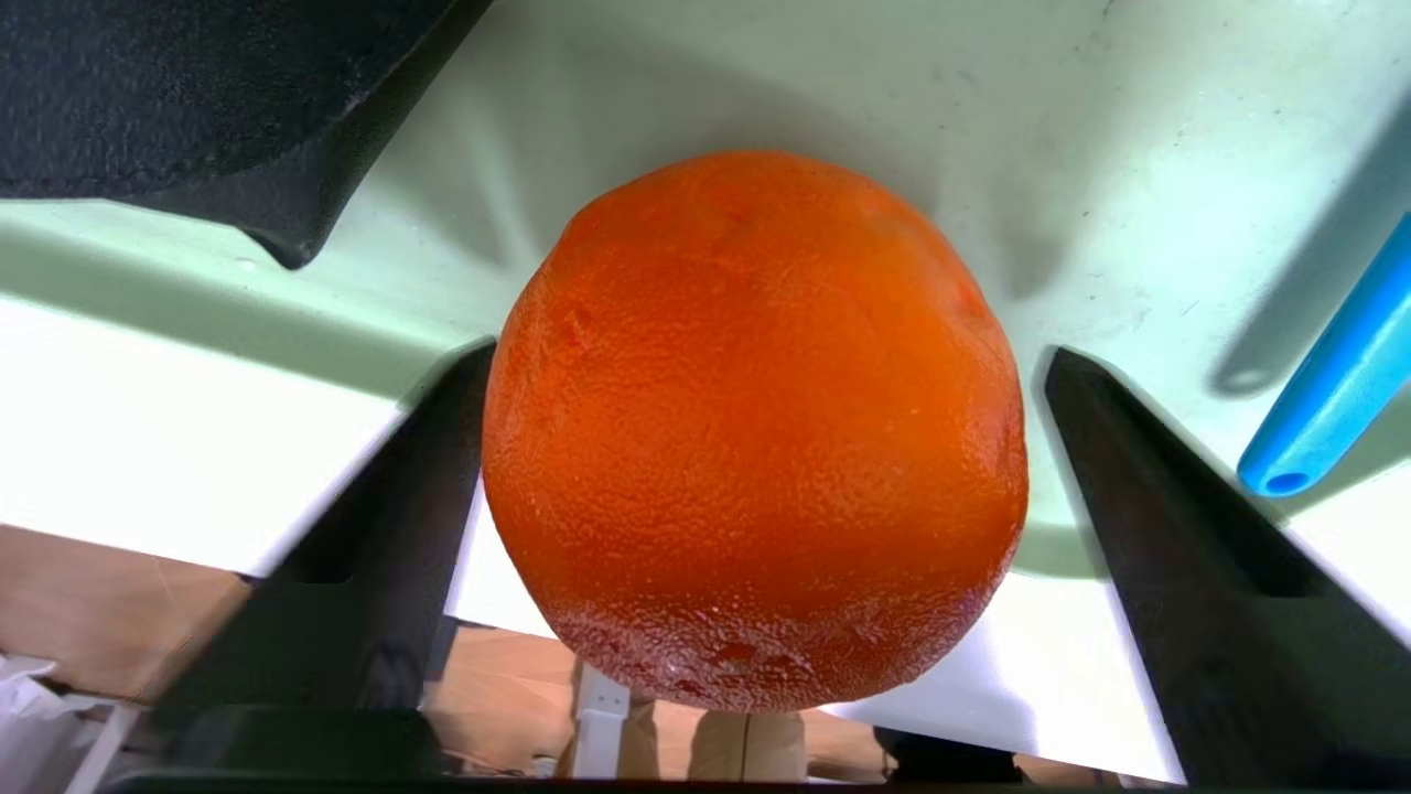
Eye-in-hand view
1. How broad is the orange, in millimeters?
approximately 59 mm
2. Tell me the distance between the camera and the blue handle. I need it in millimeters.
approximately 116 mm
3. How far off is the orange at pixel [756, 475] from the blue handle at pixel [1354, 371], in millimeters?
approximately 113 mm
